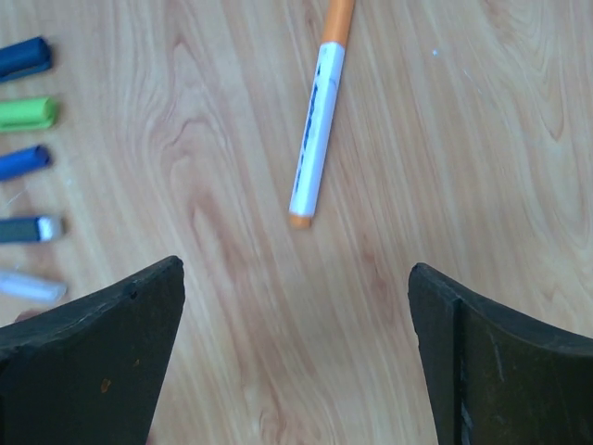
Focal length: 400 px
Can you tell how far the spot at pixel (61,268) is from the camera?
224 millimeters, roughly.
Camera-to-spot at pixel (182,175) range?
The camera is 215 millimeters from the spot at pixel (182,175).
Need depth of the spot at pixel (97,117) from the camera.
Somewhere near 212 millimeters.
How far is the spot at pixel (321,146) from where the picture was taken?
The depth is 203 millimeters.
